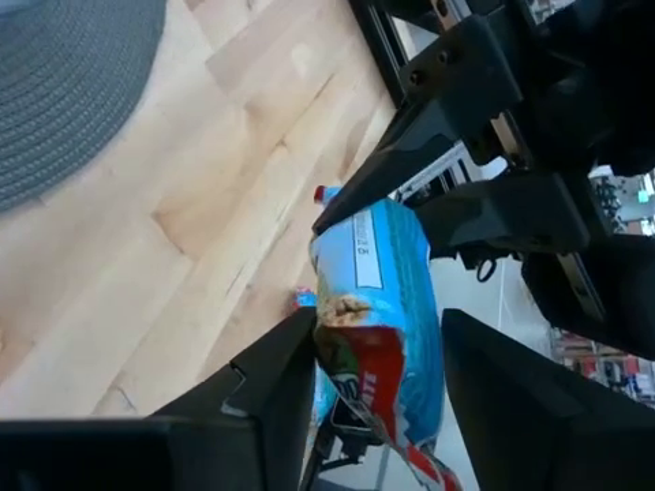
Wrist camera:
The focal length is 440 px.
Query: The bar seen at (370, 300) — how much sideways and how much up or down to line up? A rough figure will do.
Result: The offset is 0 cm left and 1 cm up.
